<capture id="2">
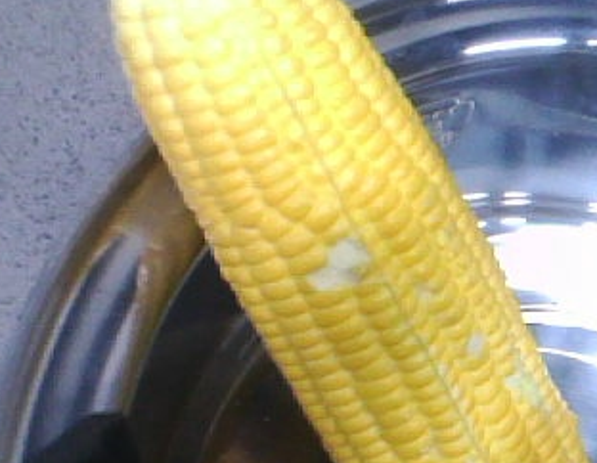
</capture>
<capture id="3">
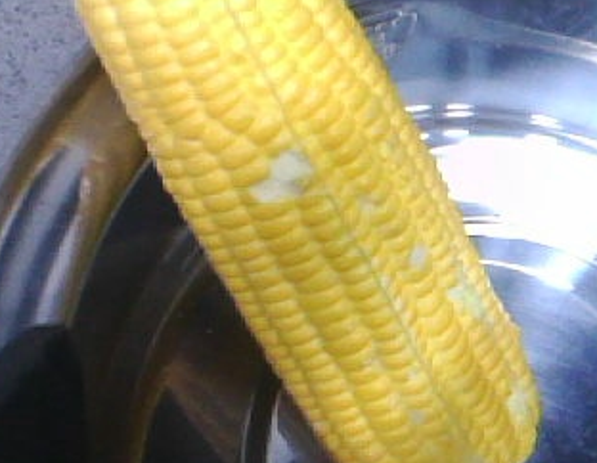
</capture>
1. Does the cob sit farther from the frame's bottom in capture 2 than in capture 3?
no
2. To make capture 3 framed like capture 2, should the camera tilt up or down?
up
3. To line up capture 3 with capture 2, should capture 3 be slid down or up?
down
